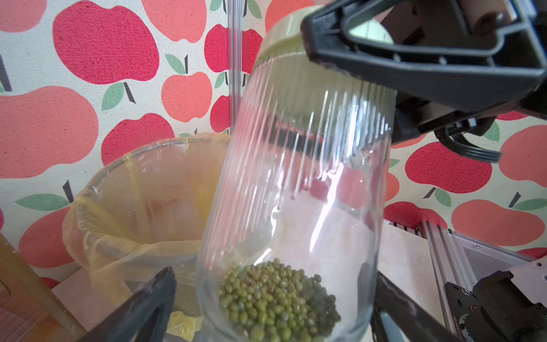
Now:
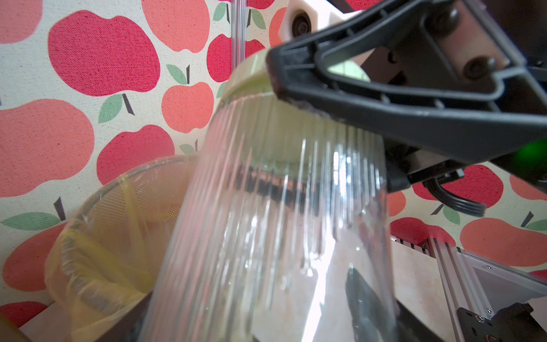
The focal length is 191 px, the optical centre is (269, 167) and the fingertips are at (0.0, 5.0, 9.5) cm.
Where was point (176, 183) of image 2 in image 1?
[177, 165]
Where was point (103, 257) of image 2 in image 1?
[112, 225]
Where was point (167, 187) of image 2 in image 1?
[168, 168]
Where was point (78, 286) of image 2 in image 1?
[93, 239]
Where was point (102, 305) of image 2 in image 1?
[115, 252]
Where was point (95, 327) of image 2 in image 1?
[109, 268]
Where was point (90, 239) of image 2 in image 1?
[100, 207]
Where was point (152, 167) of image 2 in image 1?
[154, 148]
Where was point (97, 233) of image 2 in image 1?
[106, 204]
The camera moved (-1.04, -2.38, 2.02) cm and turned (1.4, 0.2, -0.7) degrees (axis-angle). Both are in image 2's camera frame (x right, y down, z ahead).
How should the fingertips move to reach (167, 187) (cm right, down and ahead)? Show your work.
In image 1: (168, 168)
Lens distortion: small, but non-square pixels can throw off triangulation
Depth by eye ≈ 30.3 cm
Right of the camera ≈ -16.3 cm
Down from the camera ≈ 3.0 cm
Offset = (right, down, depth) - fingertips = (-16.3, 3.0, 30.3) - (0.0, 5.0, 9.5) = (-16.3, -2.0, 20.8) cm
Is that point where the fingertips would close? no
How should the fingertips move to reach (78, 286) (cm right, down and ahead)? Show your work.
In image 1: (93, 239)
Lens distortion: small
Corrected for the turn = (93, 239) rotated by (-1.4, -0.2, 0.7) degrees = (89, 242)
Shift in y = 242 - 286 = -44 px
Pixels from centre = 242 - 167 = 75 px
Depth = (focal length × move down - pixels from centre × move ahead) / shift = (191 × (-2.38) - 75 × 2.02) / (-44) = (-454.58 - 151.5) / (-44) = -606.08 / (-44) = 13.8 cm
Right of the camera ≈ -13.9 cm
Down from the camera ≈ 8.1 cm
Offset = (right, down, depth) - fingertips = (-13.9, 8.1, 13.8) - (0.0, 5.0, 9.5) = (-13.9, 3.1, 4.3) cm
Is that point where the fingertips would close? no
